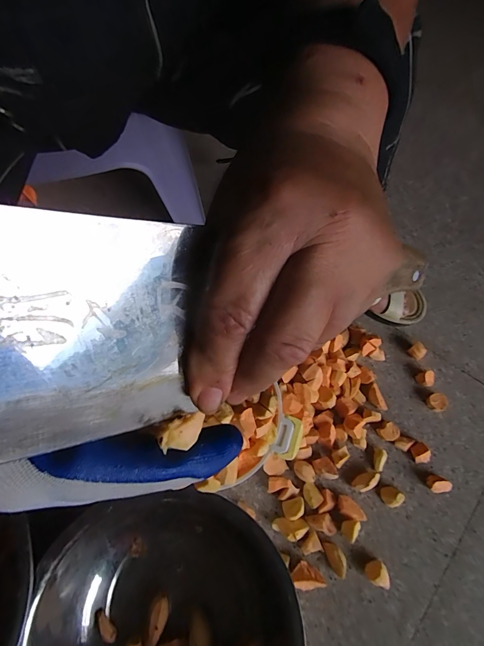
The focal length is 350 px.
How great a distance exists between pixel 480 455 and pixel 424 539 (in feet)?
0.546

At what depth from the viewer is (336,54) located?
0.486 feet

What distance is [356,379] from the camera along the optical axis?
1.973 ft

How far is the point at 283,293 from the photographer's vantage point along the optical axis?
0.351 feet

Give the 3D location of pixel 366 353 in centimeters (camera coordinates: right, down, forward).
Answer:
(22.2, 5.4, 61.7)

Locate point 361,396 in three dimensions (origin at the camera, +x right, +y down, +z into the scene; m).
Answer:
(0.207, 0.127, 0.600)

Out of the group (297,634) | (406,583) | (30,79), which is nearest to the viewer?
(30,79)

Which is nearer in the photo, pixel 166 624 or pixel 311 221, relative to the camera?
pixel 311 221

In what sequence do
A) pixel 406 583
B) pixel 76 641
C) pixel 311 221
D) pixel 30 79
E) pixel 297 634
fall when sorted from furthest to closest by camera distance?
pixel 406 583, pixel 76 641, pixel 297 634, pixel 30 79, pixel 311 221

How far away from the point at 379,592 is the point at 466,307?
51.4cm

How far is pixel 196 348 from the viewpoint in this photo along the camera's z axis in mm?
122

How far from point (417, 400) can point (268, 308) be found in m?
0.598

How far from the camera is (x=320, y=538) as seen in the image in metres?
0.527

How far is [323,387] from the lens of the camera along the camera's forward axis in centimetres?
58.5

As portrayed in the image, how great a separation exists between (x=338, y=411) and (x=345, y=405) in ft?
0.058

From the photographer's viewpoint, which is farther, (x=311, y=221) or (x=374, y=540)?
(x=374, y=540)

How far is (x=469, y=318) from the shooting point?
26.23 inches

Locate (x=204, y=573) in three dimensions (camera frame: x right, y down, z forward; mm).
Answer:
(-56, 375, 519)

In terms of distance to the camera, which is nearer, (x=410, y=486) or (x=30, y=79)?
(x=30, y=79)

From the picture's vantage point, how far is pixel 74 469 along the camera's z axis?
0.122 metres

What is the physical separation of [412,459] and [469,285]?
0.363 meters

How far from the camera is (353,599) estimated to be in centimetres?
51.4

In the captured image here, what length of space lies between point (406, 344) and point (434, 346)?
0.051m
